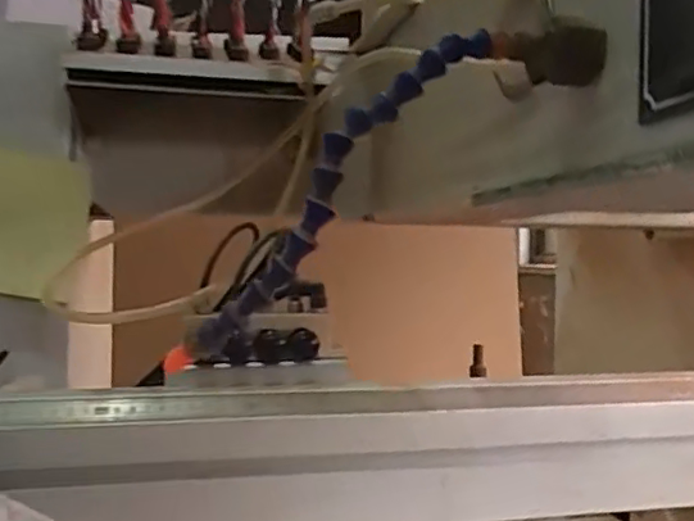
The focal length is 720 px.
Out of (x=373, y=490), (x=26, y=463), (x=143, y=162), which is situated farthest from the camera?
(x=143, y=162)

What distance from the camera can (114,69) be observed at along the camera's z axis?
26.16 inches

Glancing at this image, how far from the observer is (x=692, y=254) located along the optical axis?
1.004 meters

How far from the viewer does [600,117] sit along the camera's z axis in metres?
0.389

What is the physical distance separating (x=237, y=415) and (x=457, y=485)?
17.1cm

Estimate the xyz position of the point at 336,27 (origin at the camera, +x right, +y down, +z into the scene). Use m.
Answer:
(-0.011, -0.259, 0.803)

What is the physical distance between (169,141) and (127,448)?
14.95 inches

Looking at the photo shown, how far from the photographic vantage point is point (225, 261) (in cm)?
60.0

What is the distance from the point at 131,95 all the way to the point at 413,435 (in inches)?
16.11

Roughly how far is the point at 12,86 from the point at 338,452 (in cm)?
52.6

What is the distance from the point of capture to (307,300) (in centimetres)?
58.8

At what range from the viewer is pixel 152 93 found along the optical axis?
68.1 cm

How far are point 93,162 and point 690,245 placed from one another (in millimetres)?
791

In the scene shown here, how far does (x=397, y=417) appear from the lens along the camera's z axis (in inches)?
20.81

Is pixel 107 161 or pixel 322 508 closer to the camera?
pixel 322 508

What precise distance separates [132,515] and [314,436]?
0.133 m

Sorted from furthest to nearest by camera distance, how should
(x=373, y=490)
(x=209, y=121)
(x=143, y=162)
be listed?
(x=143, y=162)
(x=209, y=121)
(x=373, y=490)

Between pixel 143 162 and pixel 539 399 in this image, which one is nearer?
pixel 539 399

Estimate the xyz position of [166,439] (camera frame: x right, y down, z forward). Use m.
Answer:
(-0.123, 0.122, 0.493)

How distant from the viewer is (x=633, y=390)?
57.0 cm

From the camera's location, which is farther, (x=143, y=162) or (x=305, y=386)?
(x=143, y=162)

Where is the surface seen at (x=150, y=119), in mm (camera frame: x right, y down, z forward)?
(-198, -141, 727)

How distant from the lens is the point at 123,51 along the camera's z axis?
0.673m
